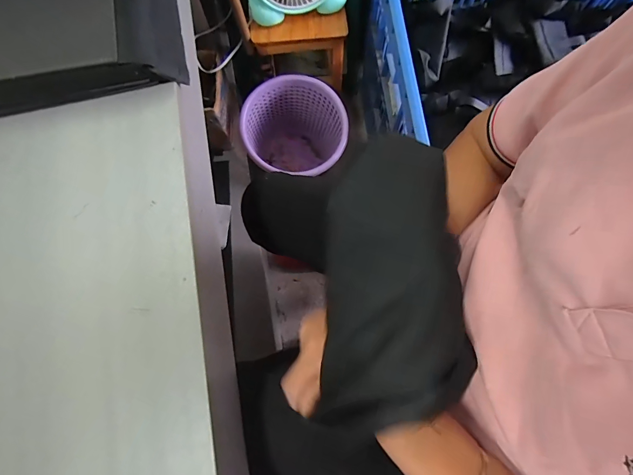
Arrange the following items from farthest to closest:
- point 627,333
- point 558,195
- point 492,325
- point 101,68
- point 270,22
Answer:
point 270,22
point 101,68
point 492,325
point 558,195
point 627,333

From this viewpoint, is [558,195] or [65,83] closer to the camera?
[558,195]

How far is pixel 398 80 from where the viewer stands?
795mm

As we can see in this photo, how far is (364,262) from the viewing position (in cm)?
24.4

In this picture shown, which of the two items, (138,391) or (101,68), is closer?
(138,391)

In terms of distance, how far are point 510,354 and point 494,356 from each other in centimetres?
1.3

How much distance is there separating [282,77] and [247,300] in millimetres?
575

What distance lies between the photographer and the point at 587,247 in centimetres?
20.9

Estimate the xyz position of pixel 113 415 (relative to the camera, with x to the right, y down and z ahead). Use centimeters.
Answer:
(-19.5, 17.1, 33.8)

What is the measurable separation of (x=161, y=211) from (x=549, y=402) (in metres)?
0.382

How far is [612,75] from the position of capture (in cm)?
19.5

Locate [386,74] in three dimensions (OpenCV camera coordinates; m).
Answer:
(0.179, -0.420, 0.910)

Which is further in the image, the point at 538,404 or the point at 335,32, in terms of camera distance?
the point at 335,32

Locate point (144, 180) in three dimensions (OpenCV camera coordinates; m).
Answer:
(-0.196, -0.065, 0.401)

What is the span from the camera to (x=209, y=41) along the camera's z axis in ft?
3.156

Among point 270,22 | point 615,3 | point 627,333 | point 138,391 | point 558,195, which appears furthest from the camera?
point 615,3

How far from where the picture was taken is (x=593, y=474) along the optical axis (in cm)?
19.9

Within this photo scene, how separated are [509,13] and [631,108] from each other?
0.888 m

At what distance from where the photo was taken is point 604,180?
0.656 ft

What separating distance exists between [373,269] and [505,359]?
13.2 cm

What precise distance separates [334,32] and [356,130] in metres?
0.492

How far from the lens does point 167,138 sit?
412 millimetres

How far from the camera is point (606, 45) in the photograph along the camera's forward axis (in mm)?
229
